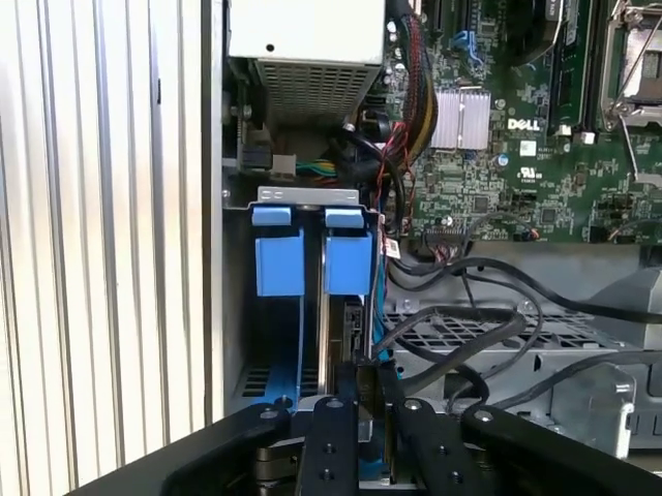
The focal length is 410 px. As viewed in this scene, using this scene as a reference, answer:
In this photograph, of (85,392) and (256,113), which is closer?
(256,113)

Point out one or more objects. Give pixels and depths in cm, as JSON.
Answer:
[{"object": "disk", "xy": [347, 329], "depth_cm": 19.3}]

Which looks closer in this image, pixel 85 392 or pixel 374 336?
pixel 374 336

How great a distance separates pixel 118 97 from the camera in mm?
306

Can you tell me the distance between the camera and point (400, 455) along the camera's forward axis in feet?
0.313

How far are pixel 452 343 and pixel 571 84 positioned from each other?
0.690 feet

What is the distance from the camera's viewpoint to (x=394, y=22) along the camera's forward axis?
242 mm

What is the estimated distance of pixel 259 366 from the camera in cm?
27.0

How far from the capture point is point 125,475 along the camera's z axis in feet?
0.260

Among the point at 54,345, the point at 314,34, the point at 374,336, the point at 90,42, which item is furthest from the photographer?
the point at 54,345

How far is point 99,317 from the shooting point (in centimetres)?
32.3

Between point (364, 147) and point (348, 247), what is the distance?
84mm

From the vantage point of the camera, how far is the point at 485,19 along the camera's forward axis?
30.6 centimetres

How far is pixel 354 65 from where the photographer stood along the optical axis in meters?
0.167

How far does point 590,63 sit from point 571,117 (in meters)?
0.056

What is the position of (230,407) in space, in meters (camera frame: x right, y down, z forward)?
(-0.053, 0.082, 0.217)

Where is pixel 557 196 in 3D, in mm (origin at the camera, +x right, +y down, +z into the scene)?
(185, -46, 332)

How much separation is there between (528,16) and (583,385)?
0.769 ft
